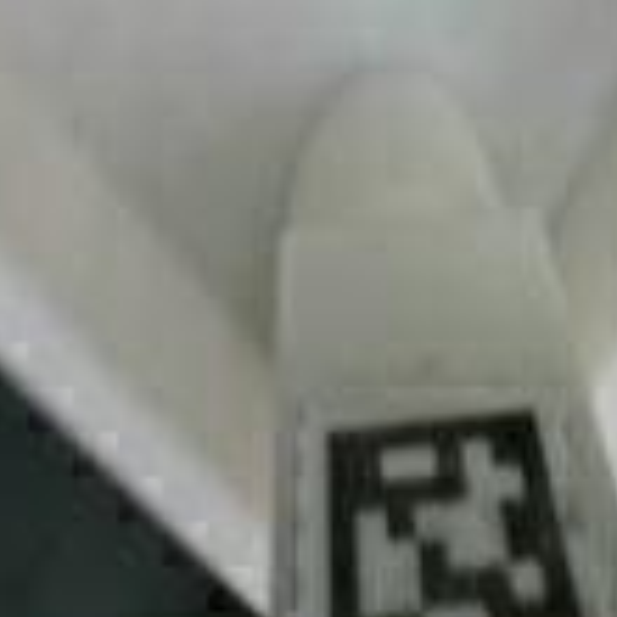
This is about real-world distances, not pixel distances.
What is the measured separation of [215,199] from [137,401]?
27 millimetres

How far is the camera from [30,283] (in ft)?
0.345

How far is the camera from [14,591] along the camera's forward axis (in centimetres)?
14.8

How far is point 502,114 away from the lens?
129 millimetres

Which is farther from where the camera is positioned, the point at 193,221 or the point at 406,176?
the point at 193,221

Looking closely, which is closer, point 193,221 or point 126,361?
point 126,361

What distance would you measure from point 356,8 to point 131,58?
0.031 metres

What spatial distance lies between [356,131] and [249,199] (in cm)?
2.0

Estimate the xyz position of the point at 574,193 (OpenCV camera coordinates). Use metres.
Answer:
(0.040, -0.010, 0.131)

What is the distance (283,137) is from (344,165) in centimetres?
1.5

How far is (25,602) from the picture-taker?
5.86 inches

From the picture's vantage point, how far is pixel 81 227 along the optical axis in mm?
118

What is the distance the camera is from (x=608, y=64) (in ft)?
0.416

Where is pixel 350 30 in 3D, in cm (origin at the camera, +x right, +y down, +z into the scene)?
(0.6, -2.2, 12.5)

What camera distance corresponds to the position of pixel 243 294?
0.135 meters

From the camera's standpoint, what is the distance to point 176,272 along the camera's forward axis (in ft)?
0.426

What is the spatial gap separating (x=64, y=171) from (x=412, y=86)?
0.155 ft

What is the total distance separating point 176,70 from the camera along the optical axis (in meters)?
0.125

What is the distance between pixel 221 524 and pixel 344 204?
2.7cm

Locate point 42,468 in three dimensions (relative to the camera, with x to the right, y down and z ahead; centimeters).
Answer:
(-4.1, 1.4, 14.2)
